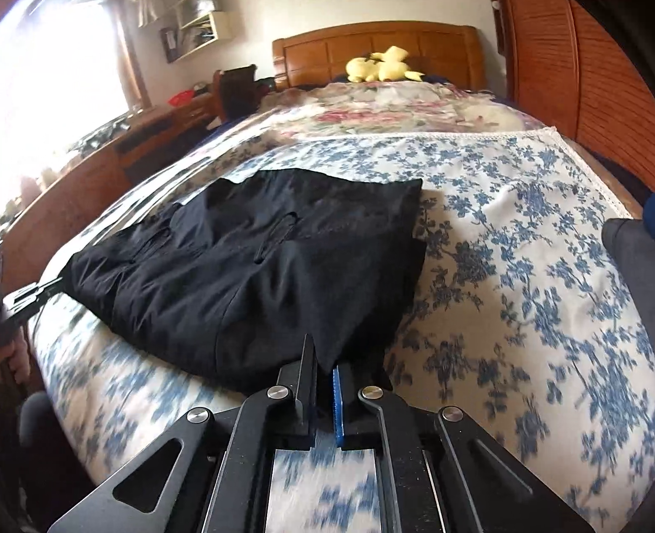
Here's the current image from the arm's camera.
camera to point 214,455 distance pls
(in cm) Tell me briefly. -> The z-distance from the camera to point 214,455 is 5.7 cm.
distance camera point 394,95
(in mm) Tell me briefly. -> The distance between the lens and point 394,95 is 1086 mm.
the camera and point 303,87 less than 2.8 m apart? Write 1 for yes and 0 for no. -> 1
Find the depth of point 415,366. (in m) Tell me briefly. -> The z-distance from the camera to point 415,366 is 0.166 m.
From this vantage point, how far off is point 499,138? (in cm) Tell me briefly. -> The camera sees point 499,138 at a depth of 45.3 cm.
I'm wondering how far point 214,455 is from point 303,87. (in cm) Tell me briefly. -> The distance separating point 303,87 and point 214,455 is roughly 184.6 cm.
